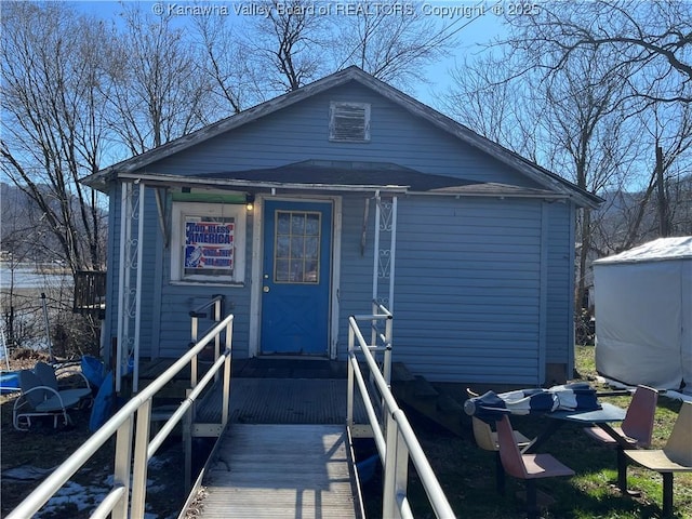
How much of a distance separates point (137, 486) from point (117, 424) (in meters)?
0.67

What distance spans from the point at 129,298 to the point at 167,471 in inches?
111

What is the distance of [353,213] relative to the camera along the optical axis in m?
8.09

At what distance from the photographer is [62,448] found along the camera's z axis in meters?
6.50

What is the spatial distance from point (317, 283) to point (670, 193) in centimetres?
2080

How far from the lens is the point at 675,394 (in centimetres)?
946

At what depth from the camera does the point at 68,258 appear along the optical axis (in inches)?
668

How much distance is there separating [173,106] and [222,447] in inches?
738

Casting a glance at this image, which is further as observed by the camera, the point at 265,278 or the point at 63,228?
the point at 63,228

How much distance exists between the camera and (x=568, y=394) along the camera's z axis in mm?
5469

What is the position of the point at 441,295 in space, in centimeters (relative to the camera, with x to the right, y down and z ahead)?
(151, 57, 823)

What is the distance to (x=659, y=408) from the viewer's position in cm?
885

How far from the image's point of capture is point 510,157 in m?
8.20

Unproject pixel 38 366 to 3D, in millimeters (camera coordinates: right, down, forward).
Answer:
(-4557, 1578, 7754)

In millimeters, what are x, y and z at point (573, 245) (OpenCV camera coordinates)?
(3974, -236, 9141)

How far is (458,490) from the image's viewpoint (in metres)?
5.39

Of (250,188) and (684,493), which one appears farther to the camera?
(250,188)

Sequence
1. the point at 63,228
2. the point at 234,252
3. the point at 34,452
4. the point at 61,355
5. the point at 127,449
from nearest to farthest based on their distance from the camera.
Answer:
the point at 127,449 → the point at 34,452 → the point at 234,252 → the point at 61,355 → the point at 63,228

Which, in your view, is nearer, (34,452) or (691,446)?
(691,446)

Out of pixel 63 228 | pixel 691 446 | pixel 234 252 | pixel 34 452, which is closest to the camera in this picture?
pixel 691 446

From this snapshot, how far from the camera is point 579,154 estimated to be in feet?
73.9

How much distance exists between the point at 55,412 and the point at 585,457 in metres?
6.94

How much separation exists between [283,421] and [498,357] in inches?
169
